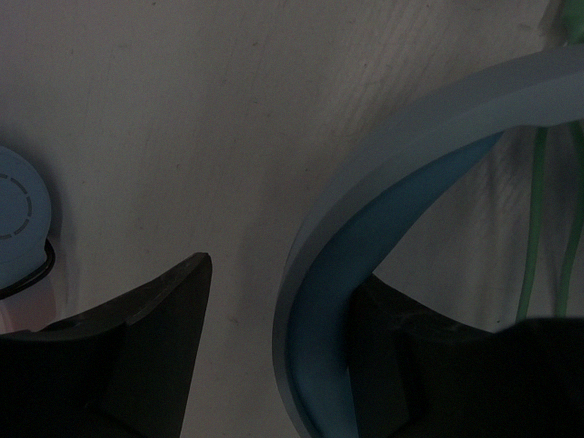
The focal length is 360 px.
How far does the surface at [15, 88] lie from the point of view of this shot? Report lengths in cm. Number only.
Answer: 20.5
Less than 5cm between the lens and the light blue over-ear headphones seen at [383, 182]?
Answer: No
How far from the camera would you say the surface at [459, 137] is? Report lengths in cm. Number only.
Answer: 6.7
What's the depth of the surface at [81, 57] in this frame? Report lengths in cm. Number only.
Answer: 18.9
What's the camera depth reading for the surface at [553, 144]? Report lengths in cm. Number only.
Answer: 14.2
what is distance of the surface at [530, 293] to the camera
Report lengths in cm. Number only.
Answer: 16.0
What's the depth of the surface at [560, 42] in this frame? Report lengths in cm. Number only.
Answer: 13.3
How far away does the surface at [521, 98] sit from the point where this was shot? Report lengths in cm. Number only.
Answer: 6.3
